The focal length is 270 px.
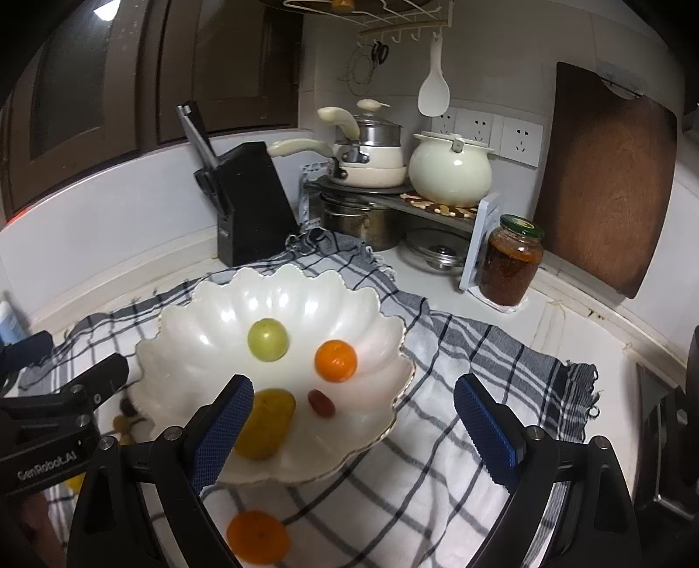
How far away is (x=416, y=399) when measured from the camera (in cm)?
27.5

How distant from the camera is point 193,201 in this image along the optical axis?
45.1 cm

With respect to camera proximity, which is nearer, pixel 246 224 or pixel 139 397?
pixel 139 397

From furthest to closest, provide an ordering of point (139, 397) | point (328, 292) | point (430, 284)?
point (430, 284)
point (328, 292)
point (139, 397)

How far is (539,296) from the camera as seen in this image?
1.531 feet

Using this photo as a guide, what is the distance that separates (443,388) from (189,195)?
1.810 ft

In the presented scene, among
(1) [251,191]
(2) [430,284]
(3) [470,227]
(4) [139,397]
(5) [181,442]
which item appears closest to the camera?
(5) [181,442]

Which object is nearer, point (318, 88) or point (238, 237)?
point (238, 237)

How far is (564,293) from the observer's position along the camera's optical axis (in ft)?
1.433

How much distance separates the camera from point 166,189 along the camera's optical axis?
395mm

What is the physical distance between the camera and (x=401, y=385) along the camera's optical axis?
22.1 centimetres

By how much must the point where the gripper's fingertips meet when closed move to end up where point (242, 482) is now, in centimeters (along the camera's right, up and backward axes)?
(-7.4, -8.2, -0.6)

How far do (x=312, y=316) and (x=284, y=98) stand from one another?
0.566 metres

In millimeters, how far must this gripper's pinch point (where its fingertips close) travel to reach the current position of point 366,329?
185

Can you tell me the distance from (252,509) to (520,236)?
0.487 metres

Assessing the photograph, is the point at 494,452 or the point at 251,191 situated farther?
the point at 251,191

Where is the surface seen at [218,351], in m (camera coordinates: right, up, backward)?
(-0.169, -0.064, -0.303)

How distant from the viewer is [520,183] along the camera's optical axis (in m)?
0.433

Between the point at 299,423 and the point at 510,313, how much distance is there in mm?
381

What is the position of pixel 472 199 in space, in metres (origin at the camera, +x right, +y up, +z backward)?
(0.210, 0.178, -0.420)

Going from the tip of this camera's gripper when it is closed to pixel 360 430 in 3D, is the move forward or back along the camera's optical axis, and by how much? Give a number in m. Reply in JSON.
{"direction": "forward", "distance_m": 0.087}

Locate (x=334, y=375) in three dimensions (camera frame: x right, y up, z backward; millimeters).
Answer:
(-20, -79, -272)

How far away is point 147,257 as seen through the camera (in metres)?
0.419

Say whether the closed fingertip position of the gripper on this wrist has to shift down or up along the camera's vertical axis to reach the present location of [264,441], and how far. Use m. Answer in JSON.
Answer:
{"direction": "down", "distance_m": 0.078}

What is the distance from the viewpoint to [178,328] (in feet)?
0.897

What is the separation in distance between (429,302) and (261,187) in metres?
0.354
